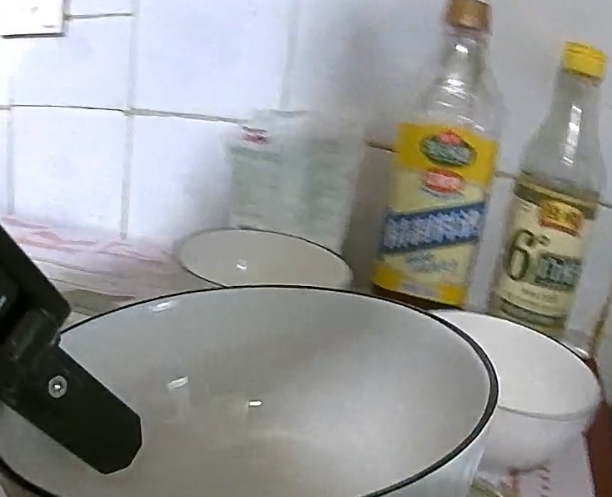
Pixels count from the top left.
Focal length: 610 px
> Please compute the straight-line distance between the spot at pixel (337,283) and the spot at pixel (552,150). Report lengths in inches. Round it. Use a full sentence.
As the crow flies, the spot at pixel (337,283) to the spot at pixel (552,150) is 8in.
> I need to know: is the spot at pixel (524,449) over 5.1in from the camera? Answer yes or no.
Yes.
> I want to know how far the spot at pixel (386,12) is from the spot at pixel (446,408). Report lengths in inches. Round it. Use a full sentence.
Measured point to point, the spot at pixel (386,12) and the spot at pixel (446,408) are 16in apart.
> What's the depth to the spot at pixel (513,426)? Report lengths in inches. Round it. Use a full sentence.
Seen from the camera, the spot at pixel (513,426) lies at a depth of 11in.
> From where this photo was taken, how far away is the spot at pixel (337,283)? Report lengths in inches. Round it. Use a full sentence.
Along the camera's viewing axis, the spot at pixel (337,283) is 16in out.
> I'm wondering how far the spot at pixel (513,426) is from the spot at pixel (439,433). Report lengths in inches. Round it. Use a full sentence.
Taking depth into account, the spot at pixel (439,433) and the spot at pixel (513,426) are 7in apart.
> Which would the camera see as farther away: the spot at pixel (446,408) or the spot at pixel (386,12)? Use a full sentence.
Between the spot at pixel (446,408) and the spot at pixel (386,12), the more distant from the lens is the spot at pixel (386,12).
